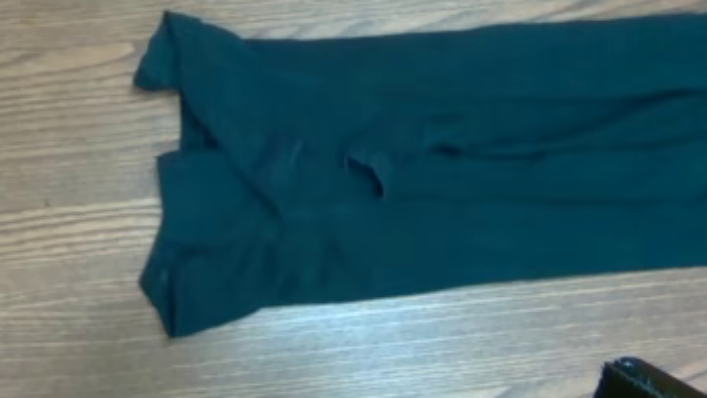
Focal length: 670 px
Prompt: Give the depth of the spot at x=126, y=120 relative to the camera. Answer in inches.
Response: That's 19.1 in.

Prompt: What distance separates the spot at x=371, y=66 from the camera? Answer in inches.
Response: Approximately 20.0 in.

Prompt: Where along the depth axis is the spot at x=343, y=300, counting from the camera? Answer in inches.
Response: The spot at x=343, y=300 sits about 19.0 in away.

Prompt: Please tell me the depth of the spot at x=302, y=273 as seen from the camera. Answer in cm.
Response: 47.9 cm.

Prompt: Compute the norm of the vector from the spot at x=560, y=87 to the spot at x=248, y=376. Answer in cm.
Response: The distance is about 31.5 cm.

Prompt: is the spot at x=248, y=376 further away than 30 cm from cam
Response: yes

